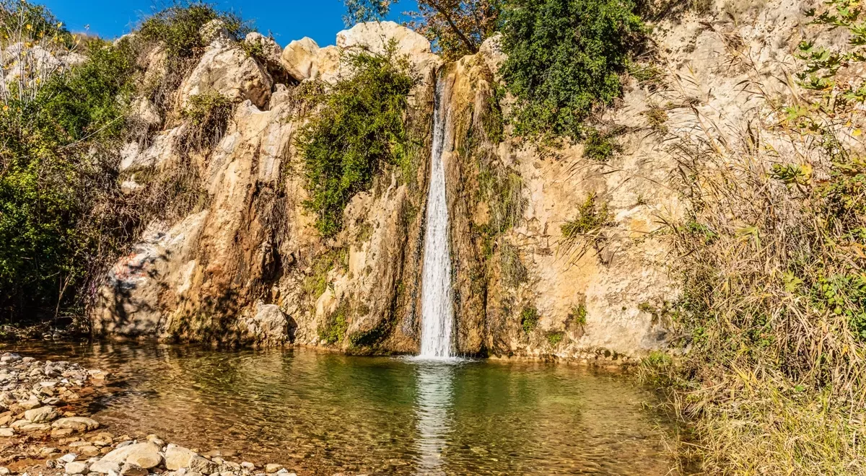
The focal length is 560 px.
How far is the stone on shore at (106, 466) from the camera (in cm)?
551.0
